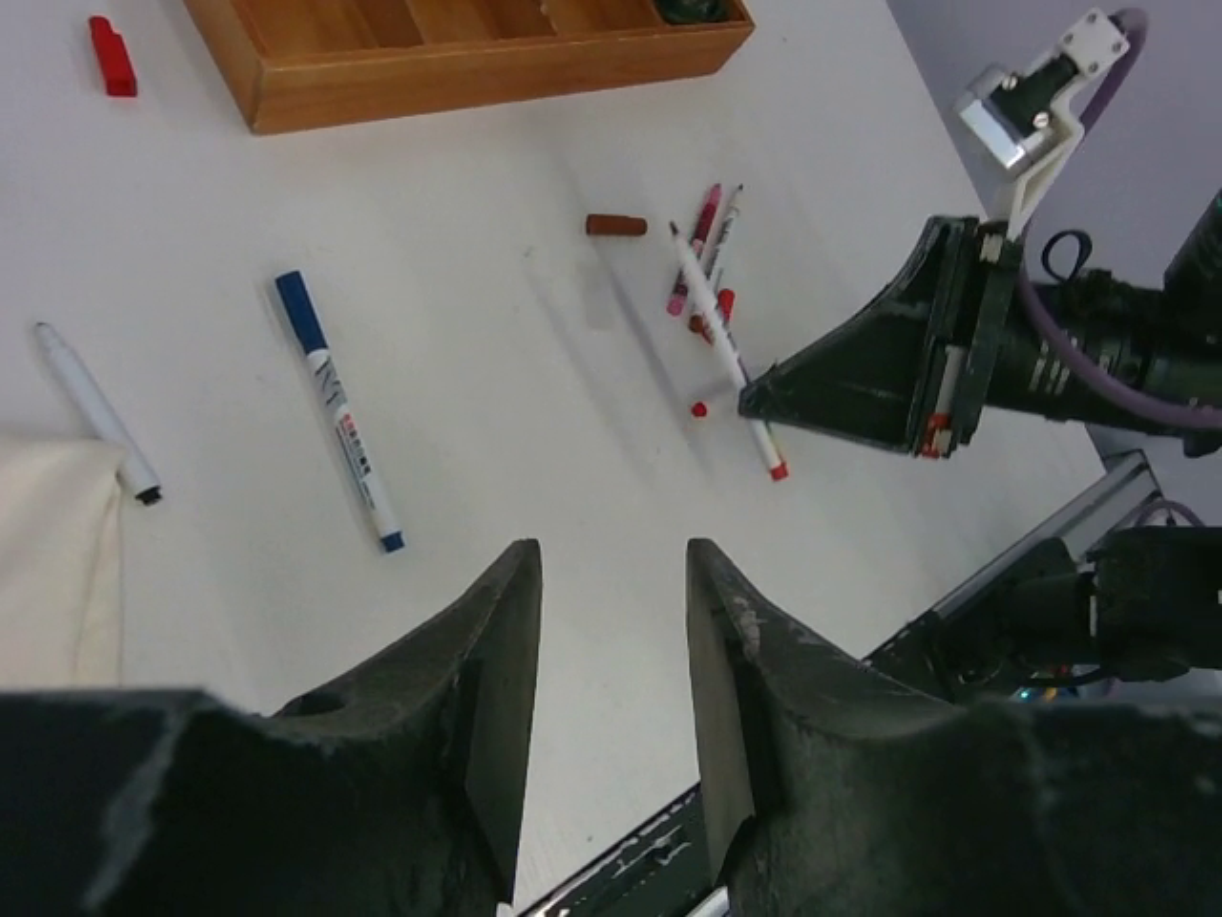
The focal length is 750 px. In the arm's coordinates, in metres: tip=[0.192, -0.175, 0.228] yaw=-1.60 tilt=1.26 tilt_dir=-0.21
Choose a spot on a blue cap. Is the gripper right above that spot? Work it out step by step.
Blue cap: pixel (294, 297)
Spot straight below the gripper: (371, 643)
Error right in the picture ≈ -0.053 m
Error up in the picture ≈ 0.153 m
Picture right, in the arm's axes = (cos(yaw), sin(yaw)) = (cos(-1.60), sin(-1.60)) = (-0.029, -1.000)
Picture up, in the arm's axes = (-sin(yaw), cos(yaw)) = (1.000, -0.029)
Move = error right × picture right + error up × picture up = -0.053 × (-0.029, -1.000) + 0.153 × (1.000, -0.029) = (0.155, 0.049) m
Target = tip + move = (0.192, -0.175) + (0.155, 0.049) = (0.347, -0.126) m
Length of the move = √(0.155² + 0.049²) = 0.163 m
Lined up (within 0.02 m)? 0.163 ≥ 0.02, so no
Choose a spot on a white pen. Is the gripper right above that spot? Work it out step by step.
White pen: pixel (138, 476)
Spot straight below the gripper: (371, 643)
Error right in the picture ≈ -0.100 m
Error up in the picture ≈ 0.060 m
Picture right, in the arm's axes = (cos(yaw), sin(yaw)) = (cos(-1.60), sin(-1.60)) = (-0.029, -1.000)
Picture up, in the arm's axes = (-sin(yaw), cos(yaw)) = (1.000, -0.029)
Move = error right × picture right + error up × picture up = -0.100 × (-0.029, -1.000) + 0.060 × (1.000, -0.029) = (0.063, 0.098) m
Target = tip + move = (0.192, -0.175) + (0.063, 0.098) = (0.255, -0.077) m
Length of the move = √(0.063² + 0.098²) = 0.117 m
Lined up (within 0.02 m)? 0.117 ≥ 0.02, so no
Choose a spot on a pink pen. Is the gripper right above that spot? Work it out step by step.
Pink pen: pixel (676, 304)
Spot straight below the gripper: (371, 643)
Error right in the picture ≈ 0.162 m
Error up in the picture ≈ 0.213 m
Picture right, in the arm's axes = (cos(yaw), sin(yaw)) = (cos(-1.60), sin(-1.60)) = (-0.029, -1.000)
Picture up, in the arm's axes = (-sin(yaw), cos(yaw)) = (1.000, -0.029)
Move = error right × picture right + error up × picture up = 0.162 × (-0.029, -1.000) + 0.213 × (1.000, -0.029) = (0.208, -0.168) m
Target = tip + move = (0.192, -0.175) + (0.208, -0.168) = (0.400, -0.343) m
Length of the move = √(0.208² + (-0.168)²) = 0.267 m
Lined up (within 0.02 m)? 0.267 ≥ 0.02, so no
